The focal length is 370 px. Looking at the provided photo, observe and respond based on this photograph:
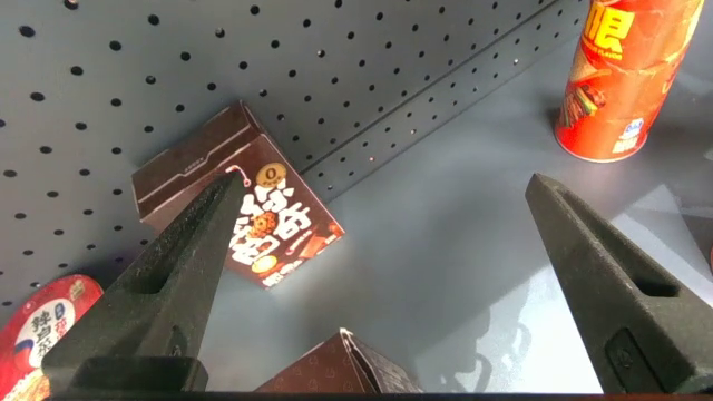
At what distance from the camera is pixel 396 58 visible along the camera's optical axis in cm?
29.9

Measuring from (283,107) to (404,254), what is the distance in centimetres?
15.7

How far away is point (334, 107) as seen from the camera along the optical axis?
30.3 cm

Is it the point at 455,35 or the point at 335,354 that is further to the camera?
the point at 455,35

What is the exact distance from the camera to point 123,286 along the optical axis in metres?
0.08

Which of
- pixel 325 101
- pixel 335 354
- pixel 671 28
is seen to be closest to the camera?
pixel 335 354

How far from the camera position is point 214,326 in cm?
33.4

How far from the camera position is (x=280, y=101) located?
0.28 m

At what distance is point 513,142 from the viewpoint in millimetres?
344

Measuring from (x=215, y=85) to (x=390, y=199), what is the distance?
183 millimetres

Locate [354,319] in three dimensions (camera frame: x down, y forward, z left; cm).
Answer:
(9.4, 30.3, 0.0)

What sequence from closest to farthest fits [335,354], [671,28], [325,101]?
[335,354], [671,28], [325,101]

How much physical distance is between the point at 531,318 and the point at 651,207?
0.13 m

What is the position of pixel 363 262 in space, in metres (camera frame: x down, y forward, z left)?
(0.051, 0.328, -0.008)

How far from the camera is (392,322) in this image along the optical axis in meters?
0.29

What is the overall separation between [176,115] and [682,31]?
0.31m

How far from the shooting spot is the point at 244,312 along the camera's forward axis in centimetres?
33.6

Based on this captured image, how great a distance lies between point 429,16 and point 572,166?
0.17 m

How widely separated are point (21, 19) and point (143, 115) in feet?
0.23

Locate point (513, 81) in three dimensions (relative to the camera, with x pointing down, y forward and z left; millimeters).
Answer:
(-126, 378, -163)

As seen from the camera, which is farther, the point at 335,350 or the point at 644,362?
the point at 335,350

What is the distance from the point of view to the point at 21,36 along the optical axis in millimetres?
180

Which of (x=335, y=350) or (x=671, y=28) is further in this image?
(x=671, y=28)
